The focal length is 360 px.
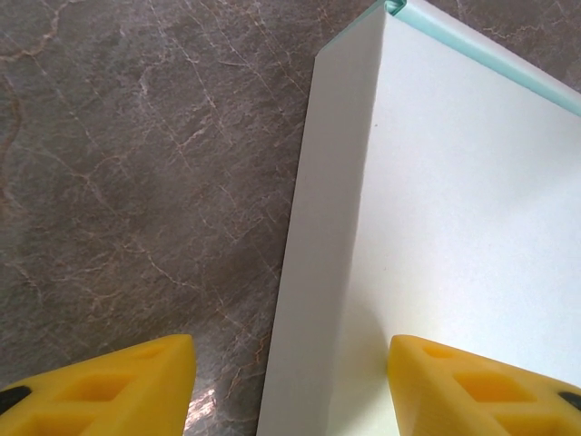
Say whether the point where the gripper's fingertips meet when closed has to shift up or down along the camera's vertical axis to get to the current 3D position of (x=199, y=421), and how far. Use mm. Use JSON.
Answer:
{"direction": "down", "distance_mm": 30}

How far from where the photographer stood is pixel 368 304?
0.092 metres

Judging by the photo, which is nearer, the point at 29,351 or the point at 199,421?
the point at 29,351

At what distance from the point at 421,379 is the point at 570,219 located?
10.1cm

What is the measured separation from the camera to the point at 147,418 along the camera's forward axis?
2.58 inches

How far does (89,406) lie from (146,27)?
0.097m

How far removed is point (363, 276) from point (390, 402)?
0.118ft

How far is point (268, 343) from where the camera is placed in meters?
0.124

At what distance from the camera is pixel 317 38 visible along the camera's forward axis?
12.7 centimetres

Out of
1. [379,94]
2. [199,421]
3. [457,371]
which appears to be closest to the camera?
[457,371]

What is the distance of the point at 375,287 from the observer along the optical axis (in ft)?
0.306

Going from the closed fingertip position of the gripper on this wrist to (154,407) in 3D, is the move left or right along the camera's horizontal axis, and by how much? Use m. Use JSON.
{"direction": "left", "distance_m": 0.027}

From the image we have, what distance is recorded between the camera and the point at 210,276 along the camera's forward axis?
0.114 m

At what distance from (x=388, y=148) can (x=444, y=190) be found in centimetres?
2.3

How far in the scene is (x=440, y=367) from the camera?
72 millimetres

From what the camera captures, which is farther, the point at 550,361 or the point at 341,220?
the point at 550,361

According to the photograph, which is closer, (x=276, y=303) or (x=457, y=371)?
(x=457, y=371)

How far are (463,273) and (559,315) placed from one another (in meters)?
0.054

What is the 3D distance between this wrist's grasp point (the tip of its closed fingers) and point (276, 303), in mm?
30

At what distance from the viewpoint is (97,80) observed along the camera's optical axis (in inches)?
3.83

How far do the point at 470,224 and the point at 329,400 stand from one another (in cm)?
6.5

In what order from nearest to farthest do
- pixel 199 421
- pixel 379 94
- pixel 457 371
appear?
pixel 457 371
pixel 379 94
pixel 199 421

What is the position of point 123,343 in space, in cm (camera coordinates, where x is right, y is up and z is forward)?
(-4.7, -3.6, 10.3)

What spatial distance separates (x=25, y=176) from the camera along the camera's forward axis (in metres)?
0.091

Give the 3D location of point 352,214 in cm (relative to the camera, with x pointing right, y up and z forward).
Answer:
(1.7, 0.1, 9.2)

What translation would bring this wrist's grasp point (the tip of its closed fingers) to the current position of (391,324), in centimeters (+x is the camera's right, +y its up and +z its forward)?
(2.7, 0.6, 0.2)

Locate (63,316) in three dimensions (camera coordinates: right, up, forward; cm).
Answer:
(-6.1, -2.7, 9.6)
